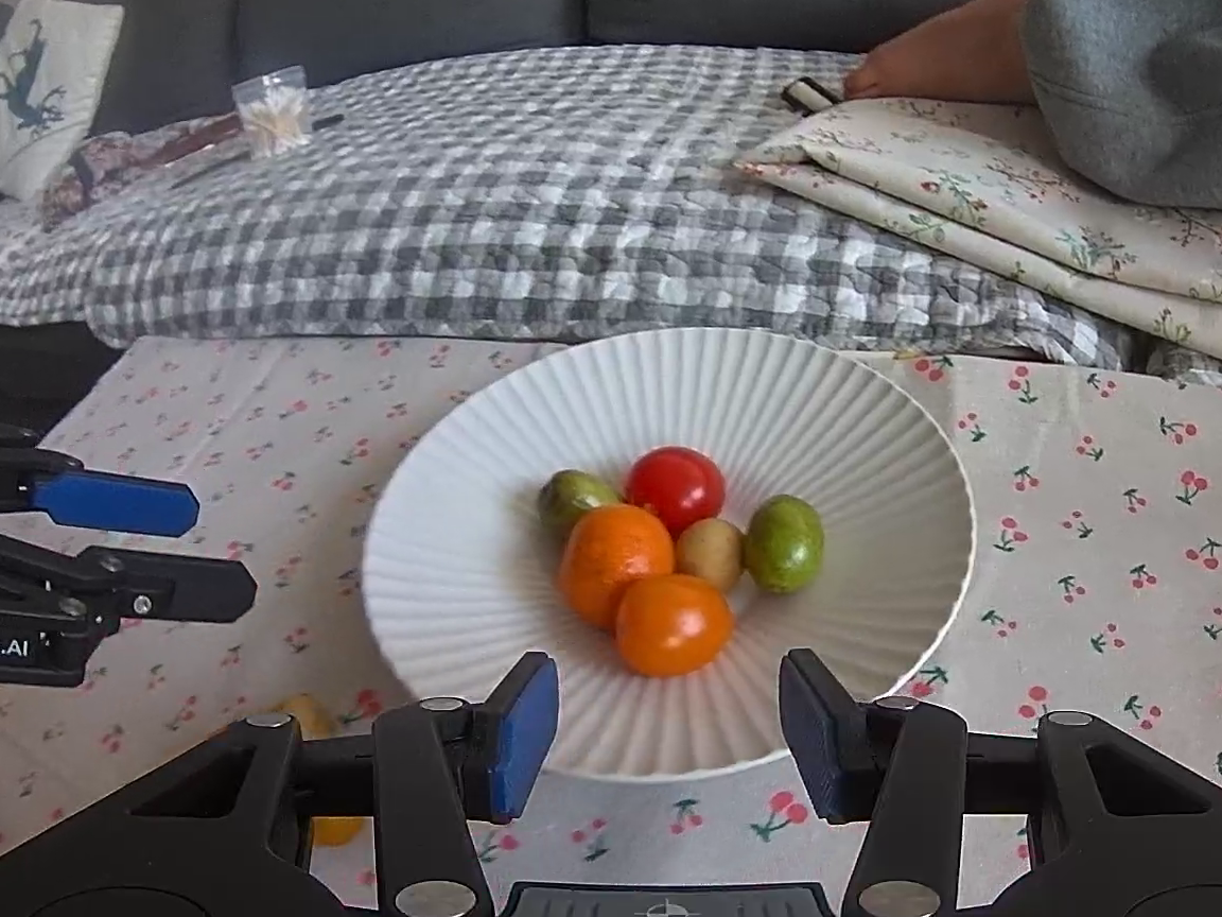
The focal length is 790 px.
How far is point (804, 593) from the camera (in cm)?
27.3
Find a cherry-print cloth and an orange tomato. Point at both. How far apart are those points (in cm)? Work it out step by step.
Cherry-print cloth: pixel (1189, 571), depth: about 26.0 cm
Orange tomato: pixel (677, 619), depth: about 24.1 cm
Difference across the image: about 20.1 cm
Depth difference = 26.0 - 24.1 = 1.9 cm
Distance = sqrt(difference across the image^2 + depth difference^2) = sqrt(20.1^2 + 1.9^2) = 20.2 cm
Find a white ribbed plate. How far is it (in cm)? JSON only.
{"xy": [458, 561], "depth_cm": 28.7}
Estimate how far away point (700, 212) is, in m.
0.429
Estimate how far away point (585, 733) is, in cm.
22.2
